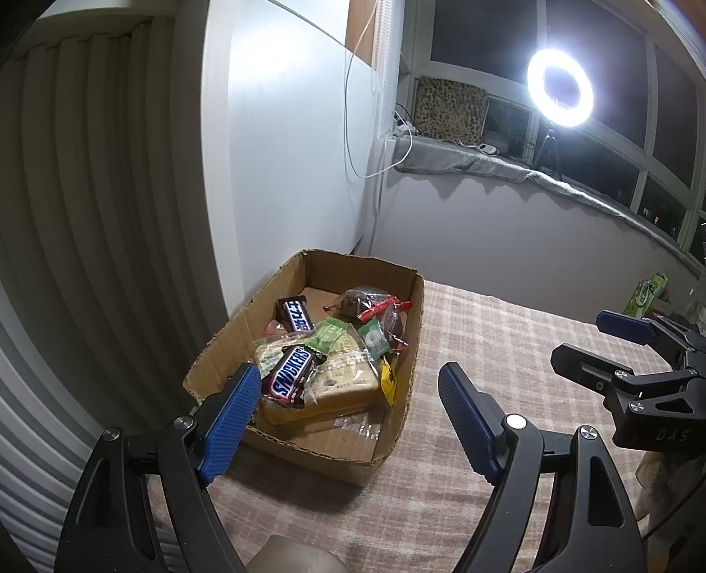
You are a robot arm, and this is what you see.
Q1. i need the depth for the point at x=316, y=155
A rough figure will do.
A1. 394 millimetres

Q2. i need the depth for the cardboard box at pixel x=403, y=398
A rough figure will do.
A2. 202 millimetres

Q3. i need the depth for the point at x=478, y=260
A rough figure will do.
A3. 811 millimetres

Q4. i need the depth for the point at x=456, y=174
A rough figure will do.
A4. 707 millimetres

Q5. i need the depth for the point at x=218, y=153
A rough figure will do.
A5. 188 millimetres

